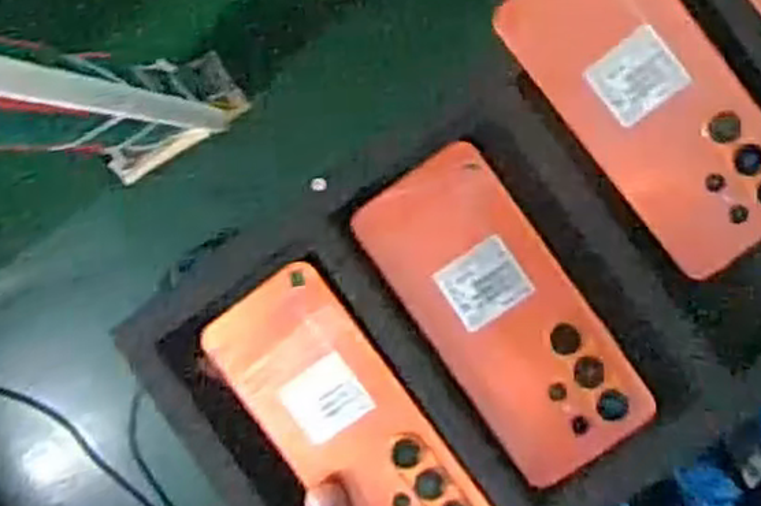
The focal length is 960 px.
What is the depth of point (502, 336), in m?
0.483
